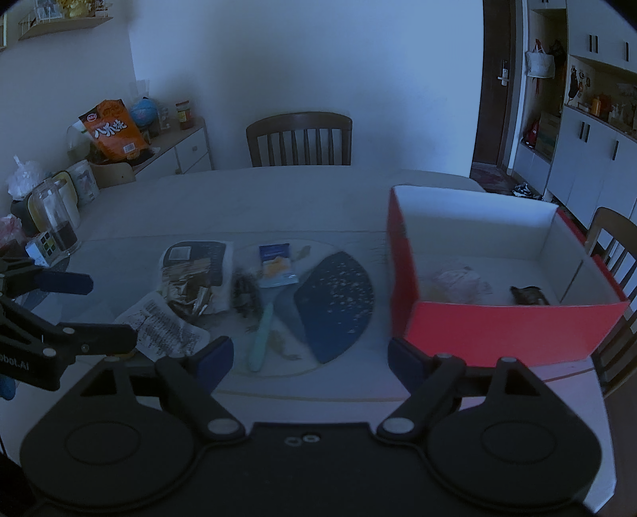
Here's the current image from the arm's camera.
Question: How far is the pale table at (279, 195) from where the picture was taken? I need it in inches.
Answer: 23.3 inches

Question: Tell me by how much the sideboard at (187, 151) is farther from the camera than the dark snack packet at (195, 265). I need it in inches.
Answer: 30.2 inches

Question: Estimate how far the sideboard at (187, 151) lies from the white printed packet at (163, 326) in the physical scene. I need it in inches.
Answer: 41.3 inches

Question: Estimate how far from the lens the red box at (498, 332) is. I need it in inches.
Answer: 8.8 inches

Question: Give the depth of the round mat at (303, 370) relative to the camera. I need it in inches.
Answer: 11.7 inches

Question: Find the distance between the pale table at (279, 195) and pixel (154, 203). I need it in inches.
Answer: 12.4 inches

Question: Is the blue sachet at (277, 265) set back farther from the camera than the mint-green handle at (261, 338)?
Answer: Yes

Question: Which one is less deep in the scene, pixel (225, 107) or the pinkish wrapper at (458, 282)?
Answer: The pinkish wrapper at (458, 282)

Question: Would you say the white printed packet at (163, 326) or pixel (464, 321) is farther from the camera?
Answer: The white printed packet at (163, 326)

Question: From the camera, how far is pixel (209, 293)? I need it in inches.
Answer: 13.3 inches

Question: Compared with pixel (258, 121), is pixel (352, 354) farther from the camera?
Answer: No

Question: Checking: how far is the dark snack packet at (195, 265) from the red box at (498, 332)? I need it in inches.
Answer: 13.0 inches

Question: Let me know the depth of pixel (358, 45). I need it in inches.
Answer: 37.1 inches

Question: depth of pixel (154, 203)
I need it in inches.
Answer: 24.8 inches

